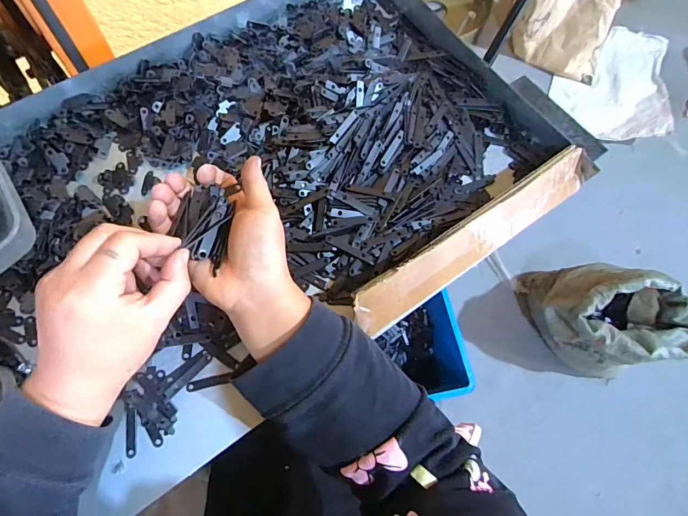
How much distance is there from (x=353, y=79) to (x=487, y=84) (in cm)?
16.4

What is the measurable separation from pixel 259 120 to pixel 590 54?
1.62 m

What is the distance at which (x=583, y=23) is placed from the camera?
4.800 feet

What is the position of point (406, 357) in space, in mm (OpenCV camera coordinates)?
(171, 280, 1132)

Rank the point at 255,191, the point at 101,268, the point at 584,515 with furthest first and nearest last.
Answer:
1. the point at 584,515
2. the point at 255,191
3. the point at 101,268

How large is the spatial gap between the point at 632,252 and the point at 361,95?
1.37 meters

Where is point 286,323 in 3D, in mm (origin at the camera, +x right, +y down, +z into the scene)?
(-43, 48, 288)

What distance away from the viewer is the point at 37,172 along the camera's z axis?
38.0 centimetres

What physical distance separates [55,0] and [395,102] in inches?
14.59

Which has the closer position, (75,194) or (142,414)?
(142,414)

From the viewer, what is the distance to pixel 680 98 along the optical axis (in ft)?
5.59

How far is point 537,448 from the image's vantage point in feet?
3.79

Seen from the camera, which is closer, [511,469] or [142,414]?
[142,414]

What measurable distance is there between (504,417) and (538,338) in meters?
0.25

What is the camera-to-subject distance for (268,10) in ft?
1.60

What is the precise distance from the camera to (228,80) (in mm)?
432

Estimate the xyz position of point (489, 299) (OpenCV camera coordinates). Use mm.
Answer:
(467, 133, 1324)

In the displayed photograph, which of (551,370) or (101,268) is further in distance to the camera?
(551,370)

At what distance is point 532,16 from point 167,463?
1.72 m

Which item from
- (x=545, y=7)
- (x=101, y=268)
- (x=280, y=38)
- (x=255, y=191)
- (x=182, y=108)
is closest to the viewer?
(x=101, y=268)

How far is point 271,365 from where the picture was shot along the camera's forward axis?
0.29 meters

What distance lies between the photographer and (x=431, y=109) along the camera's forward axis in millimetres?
467

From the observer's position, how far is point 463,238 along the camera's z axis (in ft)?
1.27
